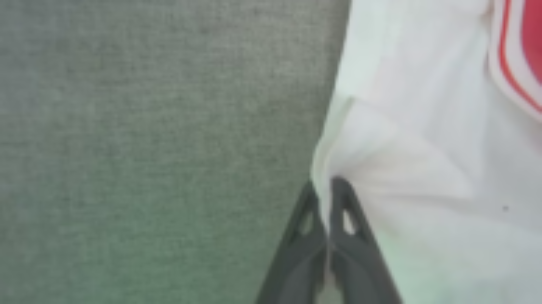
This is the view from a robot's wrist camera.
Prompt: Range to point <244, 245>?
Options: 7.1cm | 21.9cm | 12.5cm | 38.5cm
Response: 12.5cm

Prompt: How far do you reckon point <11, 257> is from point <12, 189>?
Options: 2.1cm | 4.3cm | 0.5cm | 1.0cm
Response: 2.1cm

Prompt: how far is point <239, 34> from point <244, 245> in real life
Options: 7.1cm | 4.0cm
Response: 7.1cm

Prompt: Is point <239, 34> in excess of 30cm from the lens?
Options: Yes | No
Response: No

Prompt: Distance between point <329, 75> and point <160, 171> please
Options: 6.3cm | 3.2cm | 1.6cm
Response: 6.3cm

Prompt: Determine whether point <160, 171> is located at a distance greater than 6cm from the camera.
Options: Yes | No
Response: Yes

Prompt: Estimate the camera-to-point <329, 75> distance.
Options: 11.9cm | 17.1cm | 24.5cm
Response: 11.9cm

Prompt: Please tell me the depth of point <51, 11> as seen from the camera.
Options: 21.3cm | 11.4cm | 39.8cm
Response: 11.4cm

